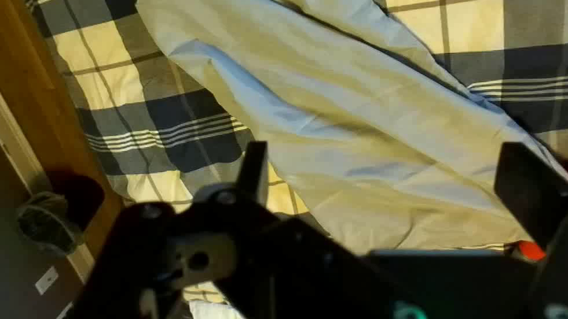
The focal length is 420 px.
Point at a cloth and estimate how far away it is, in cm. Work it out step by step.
Position in the image: (374, 127)
Edges: (274, 167), (412, 34)
Span in pixels = sqrt((412 - 274)^2 + (167 - 34)^2) = 192 px
Physical span ≈ 32.3 cm
Distance = focal length * physical span / span in pixels = 420 * 32.3 / 192 = 70.7 cm
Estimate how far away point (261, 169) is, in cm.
13.6
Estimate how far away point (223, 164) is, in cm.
82.5
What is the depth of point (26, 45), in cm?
169.6
